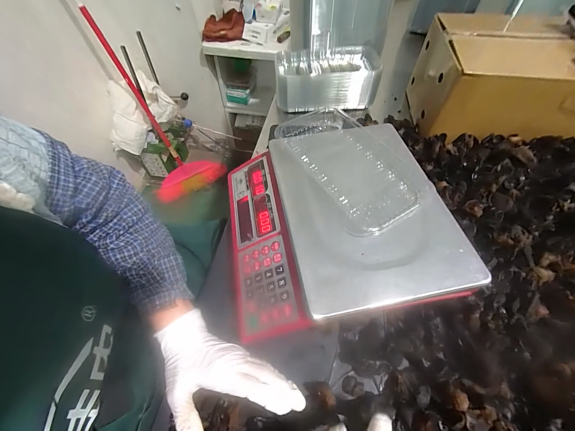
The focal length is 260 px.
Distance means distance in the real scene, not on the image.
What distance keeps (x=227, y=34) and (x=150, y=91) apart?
1.462 ft

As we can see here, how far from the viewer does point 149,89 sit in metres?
1.157

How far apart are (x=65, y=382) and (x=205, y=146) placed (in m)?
1.526

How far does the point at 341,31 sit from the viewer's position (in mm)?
586

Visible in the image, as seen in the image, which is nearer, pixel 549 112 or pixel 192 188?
pixel 549 112

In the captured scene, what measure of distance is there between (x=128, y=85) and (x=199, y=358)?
1228mm

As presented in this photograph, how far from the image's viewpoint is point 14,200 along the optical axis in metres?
0.184

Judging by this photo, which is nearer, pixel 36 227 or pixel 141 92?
pixel 36 227

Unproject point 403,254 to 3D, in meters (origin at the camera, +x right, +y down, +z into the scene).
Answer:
(0.140, 0.048, 0.311)

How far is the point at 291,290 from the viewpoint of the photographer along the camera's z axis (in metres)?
0.327

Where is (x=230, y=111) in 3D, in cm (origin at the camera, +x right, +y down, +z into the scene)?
(-29.6, -54.5, 134.8)

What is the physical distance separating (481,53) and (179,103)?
1.254 meters

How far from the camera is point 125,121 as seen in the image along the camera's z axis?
1.129 metres

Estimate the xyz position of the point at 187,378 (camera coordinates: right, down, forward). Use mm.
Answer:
(-111, 180, 285)

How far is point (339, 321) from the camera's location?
1.232 feet

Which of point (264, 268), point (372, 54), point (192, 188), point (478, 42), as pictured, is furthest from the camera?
point (192, 188)

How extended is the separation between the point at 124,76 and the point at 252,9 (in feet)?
1.958

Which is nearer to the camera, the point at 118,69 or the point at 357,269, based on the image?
the point at 357,269

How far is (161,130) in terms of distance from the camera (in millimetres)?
1220

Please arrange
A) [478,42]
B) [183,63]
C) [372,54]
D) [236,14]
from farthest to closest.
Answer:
[183,63] → [236,14] → [372,54] → [478,42]

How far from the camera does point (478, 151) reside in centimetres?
46.2

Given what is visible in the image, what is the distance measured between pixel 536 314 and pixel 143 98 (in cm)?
141.7

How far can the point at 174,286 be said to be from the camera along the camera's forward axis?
33.6cm
